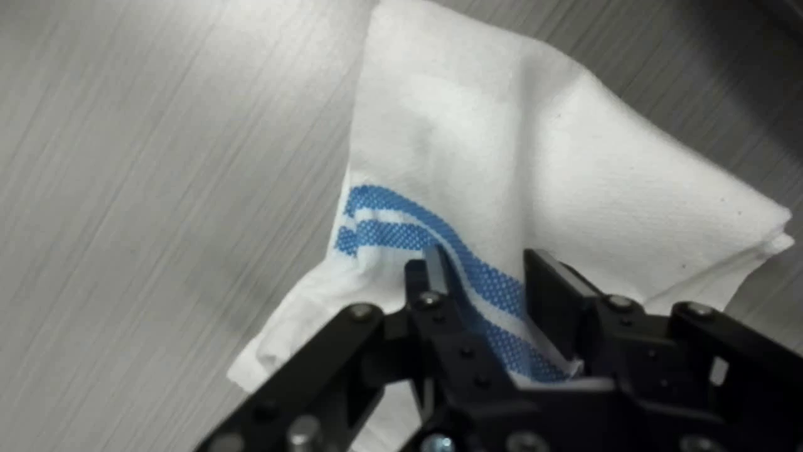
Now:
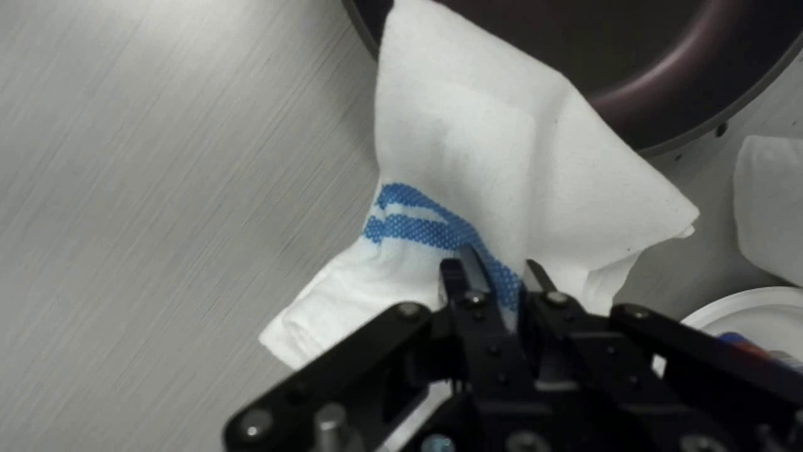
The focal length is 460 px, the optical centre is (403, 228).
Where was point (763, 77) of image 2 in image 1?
out of view
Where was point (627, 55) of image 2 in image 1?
out of view
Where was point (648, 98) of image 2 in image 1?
out of view
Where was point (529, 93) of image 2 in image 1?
moved
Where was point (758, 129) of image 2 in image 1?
out of view
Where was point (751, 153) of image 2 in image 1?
out of view
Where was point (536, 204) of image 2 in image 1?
moved
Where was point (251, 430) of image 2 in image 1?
on the gripper
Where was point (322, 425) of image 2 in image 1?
on the gripper
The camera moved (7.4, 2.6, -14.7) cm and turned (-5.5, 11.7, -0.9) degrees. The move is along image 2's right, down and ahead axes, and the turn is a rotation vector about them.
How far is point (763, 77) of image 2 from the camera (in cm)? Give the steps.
Same point in image 1: out of view, so can't triangulate
Depth by eye ≈ 27.1 cm
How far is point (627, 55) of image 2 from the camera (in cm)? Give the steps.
Same point in image 1: out of view, so can't triangulate
Depth by eye ≈ 31.5 cm
